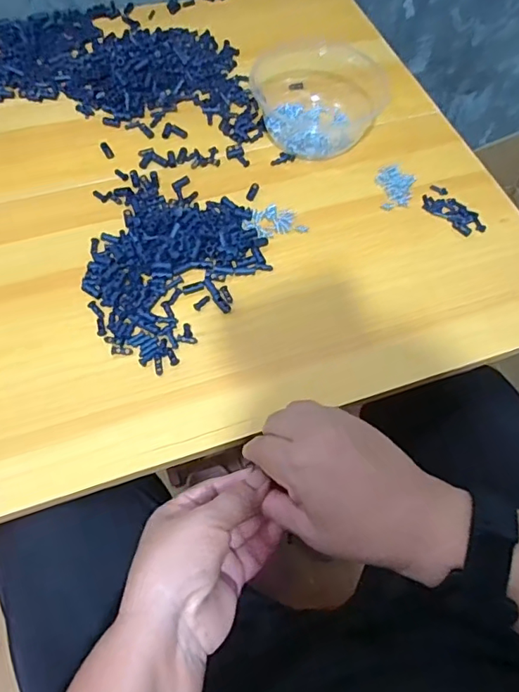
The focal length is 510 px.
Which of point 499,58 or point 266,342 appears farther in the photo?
point 499,58

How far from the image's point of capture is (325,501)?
0.902 ft

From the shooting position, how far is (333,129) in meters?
0.547

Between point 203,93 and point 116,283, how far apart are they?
27.8 cm

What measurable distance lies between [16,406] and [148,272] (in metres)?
0.152

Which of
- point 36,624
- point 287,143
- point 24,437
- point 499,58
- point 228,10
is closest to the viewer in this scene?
point 36,624

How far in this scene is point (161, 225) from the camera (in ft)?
1.526

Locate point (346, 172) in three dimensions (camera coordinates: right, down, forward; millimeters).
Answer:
(90, -179, 525)

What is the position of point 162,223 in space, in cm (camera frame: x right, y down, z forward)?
(-8.9, -11.2, 46.7)

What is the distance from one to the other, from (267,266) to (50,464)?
242 mm

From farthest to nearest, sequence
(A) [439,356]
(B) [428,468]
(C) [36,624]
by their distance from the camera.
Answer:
(B) [428,468]
(A) [439,356]
(C) [36,624]

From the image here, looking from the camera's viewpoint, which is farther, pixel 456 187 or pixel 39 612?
pixel 456 187

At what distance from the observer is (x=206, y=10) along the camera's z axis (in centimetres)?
67.2

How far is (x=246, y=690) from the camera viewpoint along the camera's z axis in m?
0.348

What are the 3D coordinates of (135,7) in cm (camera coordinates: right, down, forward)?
(-16.1, -43.9, 65.9)

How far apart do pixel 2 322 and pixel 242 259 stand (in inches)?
8.23

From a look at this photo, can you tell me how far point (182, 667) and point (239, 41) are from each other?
2.177 ft

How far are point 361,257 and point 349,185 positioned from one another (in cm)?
8.7

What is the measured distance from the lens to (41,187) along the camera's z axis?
49.7 centimetres

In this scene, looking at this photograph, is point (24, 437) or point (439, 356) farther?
point (439, 356)

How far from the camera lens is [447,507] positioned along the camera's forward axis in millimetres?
278

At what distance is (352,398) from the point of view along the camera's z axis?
0.409m

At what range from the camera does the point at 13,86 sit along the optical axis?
57.0 cm
